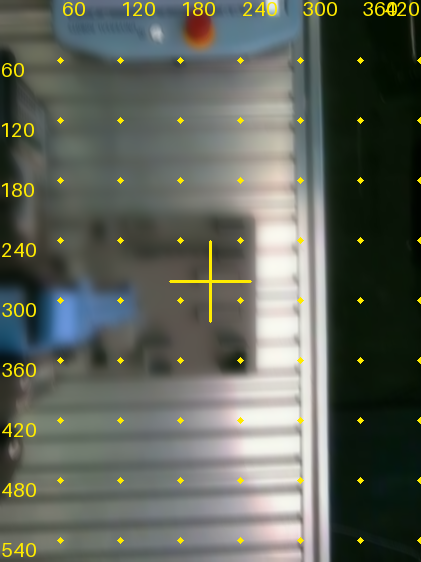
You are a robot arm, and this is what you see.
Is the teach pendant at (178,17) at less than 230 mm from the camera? Nope
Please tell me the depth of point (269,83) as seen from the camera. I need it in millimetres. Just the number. 475
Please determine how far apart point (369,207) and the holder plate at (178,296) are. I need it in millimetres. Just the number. 1072
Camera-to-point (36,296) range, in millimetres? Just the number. 130
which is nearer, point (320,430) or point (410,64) point (320,430)
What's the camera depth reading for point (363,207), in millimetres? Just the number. 1310
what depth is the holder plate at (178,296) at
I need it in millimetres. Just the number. 466
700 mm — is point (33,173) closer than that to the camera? Yep
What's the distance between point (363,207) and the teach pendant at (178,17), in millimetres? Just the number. 1055
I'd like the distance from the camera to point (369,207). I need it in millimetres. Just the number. 1310
